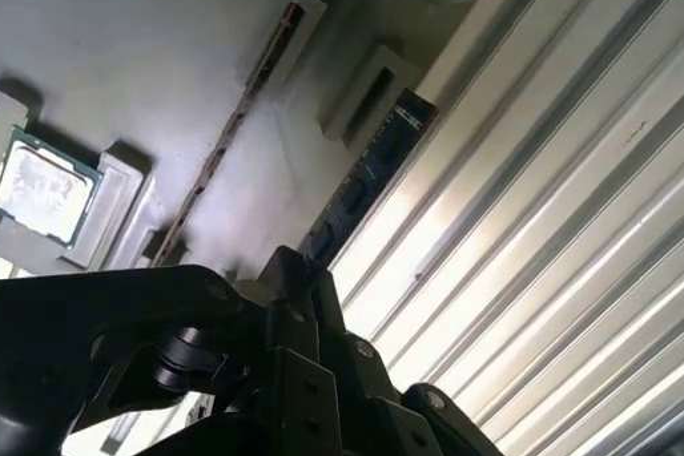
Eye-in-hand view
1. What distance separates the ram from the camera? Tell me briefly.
The ram appears at a camera distance of 13.8 cm.
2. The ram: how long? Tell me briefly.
Along its longest axis, the ram measures 5.3 cm.
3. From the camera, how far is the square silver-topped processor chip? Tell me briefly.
The z-distance from the camera to the square silver-topped processor chip is 20.3 cm.
